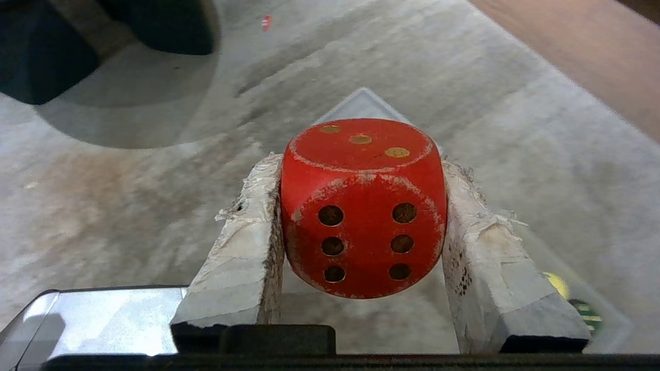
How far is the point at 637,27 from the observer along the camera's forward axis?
2.785ft

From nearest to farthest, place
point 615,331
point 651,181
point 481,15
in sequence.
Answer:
point 615,331 < point 651,181 < point 481,15

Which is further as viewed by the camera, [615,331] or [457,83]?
[457,83]

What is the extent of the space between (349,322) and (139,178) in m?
0.602

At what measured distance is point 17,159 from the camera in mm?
867

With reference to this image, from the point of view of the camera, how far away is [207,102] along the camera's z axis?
879 mm

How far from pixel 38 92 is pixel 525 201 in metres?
1.263

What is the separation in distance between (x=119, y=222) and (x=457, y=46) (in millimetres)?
952

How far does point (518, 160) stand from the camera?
0.727m

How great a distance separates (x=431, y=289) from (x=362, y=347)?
0.555 ft

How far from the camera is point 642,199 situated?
2.191 feet

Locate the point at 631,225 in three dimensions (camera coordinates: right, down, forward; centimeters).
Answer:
(59.9, 7.5, 65.0)

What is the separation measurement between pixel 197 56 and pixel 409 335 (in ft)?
2.980

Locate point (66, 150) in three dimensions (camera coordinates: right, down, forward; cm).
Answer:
(-69.4, -10.0, 86.4)

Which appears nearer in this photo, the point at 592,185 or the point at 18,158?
the point at 592,185

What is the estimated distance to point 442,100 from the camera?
2.659ft

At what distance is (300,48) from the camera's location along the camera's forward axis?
92.5cm

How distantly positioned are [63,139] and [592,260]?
1275 millimetres

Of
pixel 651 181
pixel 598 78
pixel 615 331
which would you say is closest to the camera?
pixel 615 331

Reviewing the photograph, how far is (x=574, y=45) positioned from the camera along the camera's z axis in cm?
84.5

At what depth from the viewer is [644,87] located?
776mm

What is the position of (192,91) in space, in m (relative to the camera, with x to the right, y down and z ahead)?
(-0.376, -0.264, 0.900)

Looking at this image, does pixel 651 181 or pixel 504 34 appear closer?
pixel 651 181
